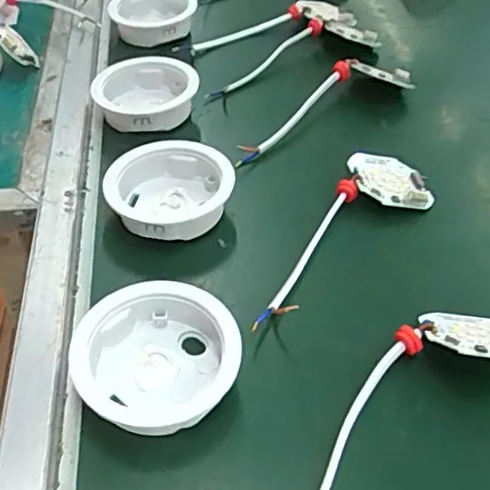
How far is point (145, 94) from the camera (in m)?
0.424
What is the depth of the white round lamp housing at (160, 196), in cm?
36.5
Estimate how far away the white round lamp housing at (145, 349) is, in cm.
28.2
